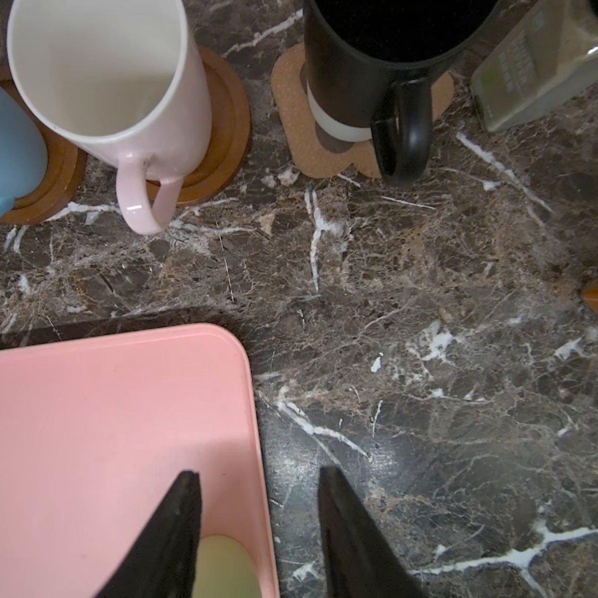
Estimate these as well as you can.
Relative to the jaws, the side-to-side position of the black cup at (352, 77) is 4.5 centimetres right.
To be level with the black cup at (352, 77), the gripper must still advance 12.1 centimetres.
In the camera picture, the jaws need to travel toward the wooden disc at (219, 167) by going up.
For the fingertips to be even with the wooden disc at (219, 167), the arm must advance 19.5 centimetres.
